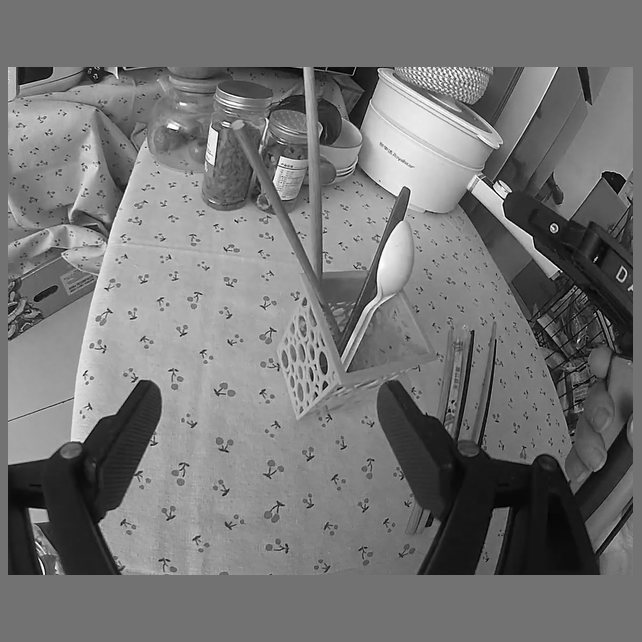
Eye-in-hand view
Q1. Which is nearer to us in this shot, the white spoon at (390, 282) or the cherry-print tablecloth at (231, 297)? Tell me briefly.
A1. Pretty sure it's the white spoon.

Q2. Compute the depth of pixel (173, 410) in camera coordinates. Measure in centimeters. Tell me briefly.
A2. That's 21.7 cm.

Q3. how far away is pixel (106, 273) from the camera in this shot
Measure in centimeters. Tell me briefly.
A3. Maybe 24.8 cm.

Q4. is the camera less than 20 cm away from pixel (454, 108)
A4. No.

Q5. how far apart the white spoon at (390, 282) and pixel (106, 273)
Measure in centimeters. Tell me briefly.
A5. Estimated: 25.2 cm.

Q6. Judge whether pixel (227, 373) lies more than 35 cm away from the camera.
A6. No.

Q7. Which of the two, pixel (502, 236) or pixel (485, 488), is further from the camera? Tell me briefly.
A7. I think pixel (502, 236).

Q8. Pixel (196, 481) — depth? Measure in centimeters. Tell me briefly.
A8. Roughly 19.6 cm from the viewpoint.

